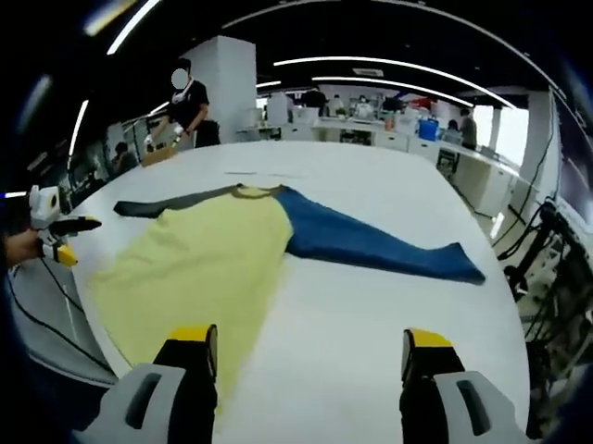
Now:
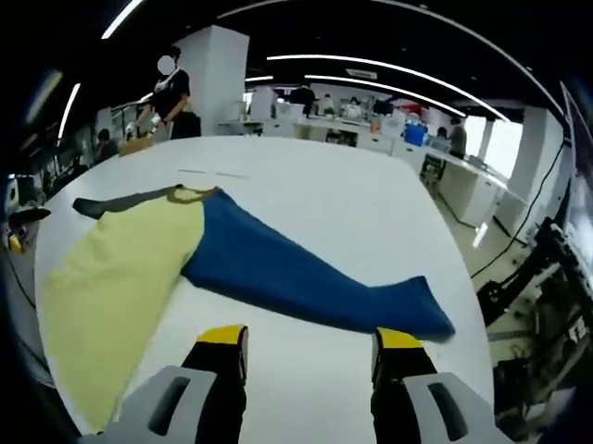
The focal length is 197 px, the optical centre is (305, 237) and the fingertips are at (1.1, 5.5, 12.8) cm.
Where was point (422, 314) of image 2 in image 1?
[461, 266]
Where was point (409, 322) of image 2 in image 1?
[453, 271]
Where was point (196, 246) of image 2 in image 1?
[292, 230]
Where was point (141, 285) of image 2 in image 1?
[245, 265]
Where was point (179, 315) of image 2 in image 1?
[295, 282]
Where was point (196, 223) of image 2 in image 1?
[279, 213]
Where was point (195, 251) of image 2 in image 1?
[293, 233]
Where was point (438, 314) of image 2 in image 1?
[472, 266]
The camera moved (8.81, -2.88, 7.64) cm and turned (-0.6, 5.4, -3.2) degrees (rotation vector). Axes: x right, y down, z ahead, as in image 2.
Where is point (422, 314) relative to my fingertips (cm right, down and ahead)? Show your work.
Same point in image 1: (461, 266)
Lens distortion: too large to triangulate
Depth by eye ≈ 17.1 cm
Right of the camera ≈ 12.3 cm
Down from the camera ≈ 8.2 cm
Offset = (right, down, depth) − fingertips = (12.3, 8.2, 17.1) − (1.1, 5.5, 12.8) = (11.2, 2.7, 4.3) cm
If I closed now, would that point be between the fingertips? no
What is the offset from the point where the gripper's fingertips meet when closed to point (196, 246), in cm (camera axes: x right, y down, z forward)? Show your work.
Same point in image 1: (292, 230)
Lens distortion: too large to triangulate
Depth by eye ≈ 22.5 cm
Right of the camera ≈ -14.0 cm
Down from the camera ≈ 1.1 cm
Offset = (right, down, depth) − fingertips = (-14.0, 1.1, 22.5) − (1.1, 5.5, 12.8) = (-15.1, -4.4, 9.7) cm
If I closed now, would that point be between the fingertips? no
